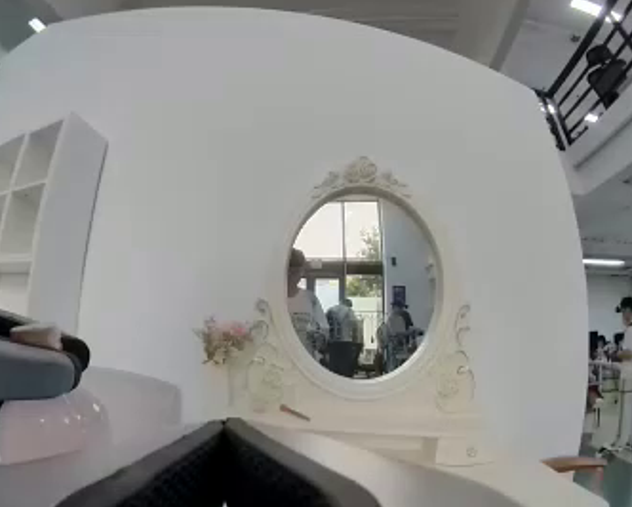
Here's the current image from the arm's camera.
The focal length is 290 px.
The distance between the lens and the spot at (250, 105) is 41.2 inches.
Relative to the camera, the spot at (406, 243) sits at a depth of 36.5 inches.
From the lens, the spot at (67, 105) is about 47.1 inches away.
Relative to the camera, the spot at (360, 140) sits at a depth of 38.4 inches.
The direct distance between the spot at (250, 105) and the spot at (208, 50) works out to 19.0 inches.
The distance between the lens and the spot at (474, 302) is 33.2 inches.
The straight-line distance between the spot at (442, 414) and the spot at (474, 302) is 13.0 inches.
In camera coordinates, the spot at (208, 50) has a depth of 46.1 inches.
